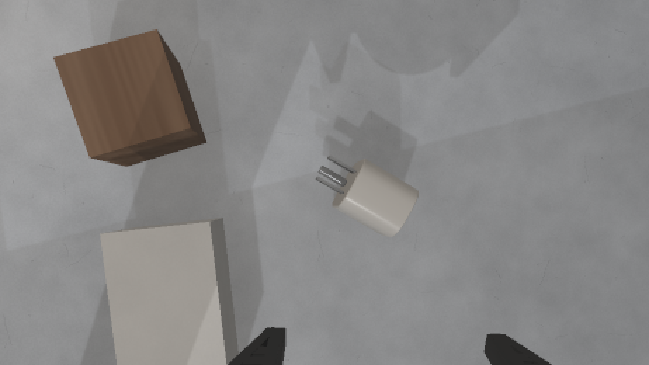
Gripper-view vertical move to the cube seen at x=129, y=100:
Up.
the plug depth along approach from the jaw tips:
3.6 inches.
gripper lateral delta to the cube seen at x=129, y=100:
Left: 4.1 inches.
up-down alignment to the plug, tool frame:
Up: 0.8 inches.
the spot at x=167, y=341 in-plane TCP correction:
Left: 3.5 inches, down: 1.4 inches.
left/right shift for the block seen at x=167, y=313:
Left: 3.5 inches.
